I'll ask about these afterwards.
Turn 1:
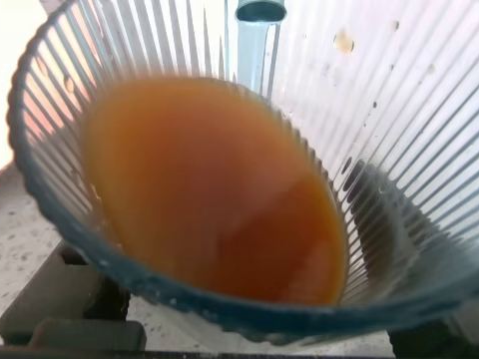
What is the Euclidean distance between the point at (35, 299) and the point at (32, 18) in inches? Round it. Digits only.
6
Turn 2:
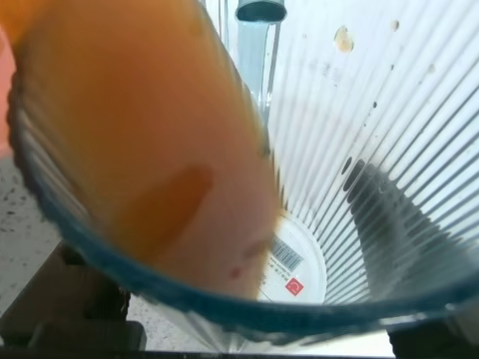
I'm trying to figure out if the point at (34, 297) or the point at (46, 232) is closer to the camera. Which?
point at (34, 297)
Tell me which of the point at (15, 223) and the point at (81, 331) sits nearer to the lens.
point at (81, 331)
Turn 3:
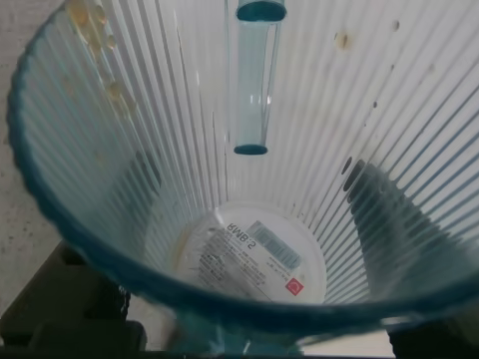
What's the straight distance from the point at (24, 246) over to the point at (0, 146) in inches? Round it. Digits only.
3
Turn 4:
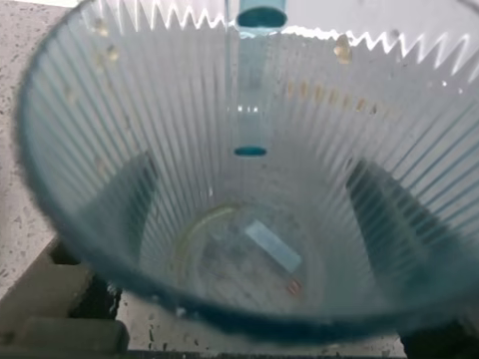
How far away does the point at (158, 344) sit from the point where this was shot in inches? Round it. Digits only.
5
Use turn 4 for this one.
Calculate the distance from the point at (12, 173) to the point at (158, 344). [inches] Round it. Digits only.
4
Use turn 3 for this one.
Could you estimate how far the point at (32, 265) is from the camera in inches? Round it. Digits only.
9
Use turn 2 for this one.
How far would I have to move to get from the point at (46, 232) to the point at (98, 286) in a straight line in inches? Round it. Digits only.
4
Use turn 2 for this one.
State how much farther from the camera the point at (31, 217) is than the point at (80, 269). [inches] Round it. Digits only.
3
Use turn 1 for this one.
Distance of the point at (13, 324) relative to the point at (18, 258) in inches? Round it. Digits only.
5
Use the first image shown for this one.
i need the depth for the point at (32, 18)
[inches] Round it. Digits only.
6
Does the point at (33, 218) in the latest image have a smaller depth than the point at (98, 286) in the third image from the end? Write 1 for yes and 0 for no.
0
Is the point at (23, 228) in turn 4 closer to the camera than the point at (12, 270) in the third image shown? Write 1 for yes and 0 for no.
1
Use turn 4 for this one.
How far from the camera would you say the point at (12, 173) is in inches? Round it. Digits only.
6
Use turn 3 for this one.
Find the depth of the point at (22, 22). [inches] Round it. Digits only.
9
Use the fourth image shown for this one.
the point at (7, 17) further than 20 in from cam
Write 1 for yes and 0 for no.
0
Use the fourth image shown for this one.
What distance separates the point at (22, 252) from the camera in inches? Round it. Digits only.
6
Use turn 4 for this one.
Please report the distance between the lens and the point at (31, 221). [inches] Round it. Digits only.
6
